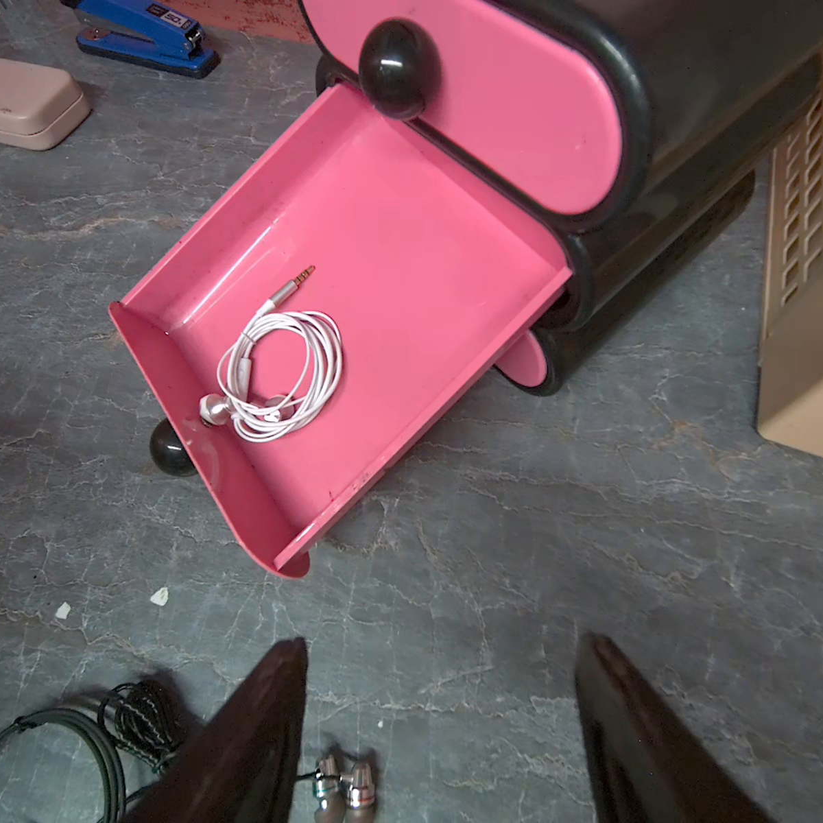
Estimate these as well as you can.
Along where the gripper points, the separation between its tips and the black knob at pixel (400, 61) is 13.5 cm.
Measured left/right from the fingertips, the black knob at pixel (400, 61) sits 1.4 cm left.
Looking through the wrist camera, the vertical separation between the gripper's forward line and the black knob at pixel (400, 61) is 11.6 cm up.
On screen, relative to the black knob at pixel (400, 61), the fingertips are lower.
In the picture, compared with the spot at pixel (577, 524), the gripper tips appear lower.
